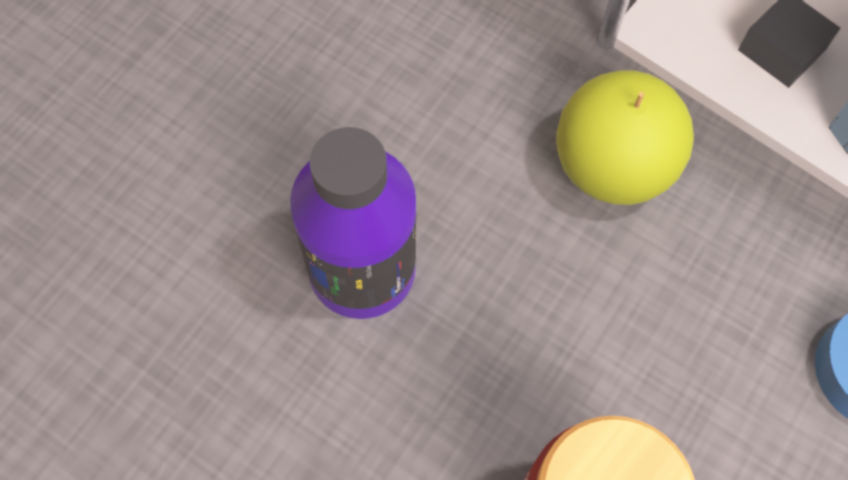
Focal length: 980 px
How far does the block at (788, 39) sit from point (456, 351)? 23.8 centimeters
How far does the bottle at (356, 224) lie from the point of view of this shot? 39.5 centimeters
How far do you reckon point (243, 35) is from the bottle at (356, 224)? 19.5 centimeters
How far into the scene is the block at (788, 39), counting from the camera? 51.0 centimeters
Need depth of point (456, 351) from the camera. 47.2 centimeters
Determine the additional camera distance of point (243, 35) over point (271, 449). 8.9 centimeters
